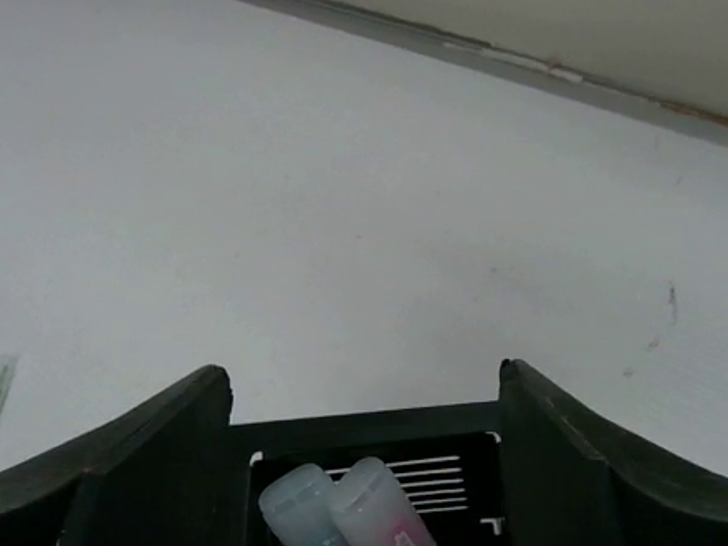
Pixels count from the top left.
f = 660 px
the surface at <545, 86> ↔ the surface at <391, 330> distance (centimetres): 21.3
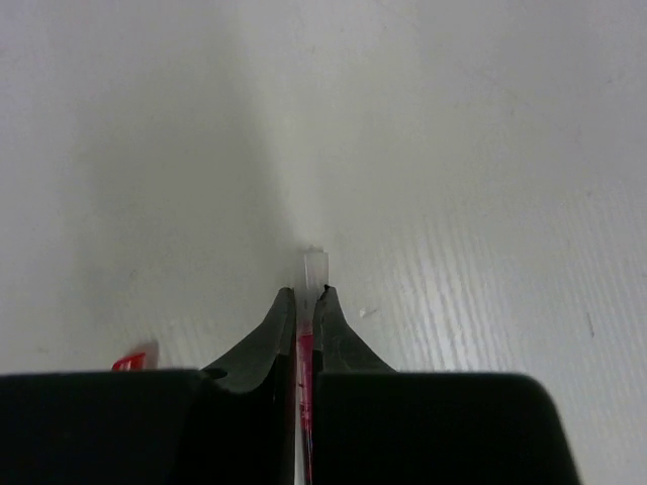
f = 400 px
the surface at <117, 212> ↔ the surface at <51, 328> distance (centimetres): 5.1
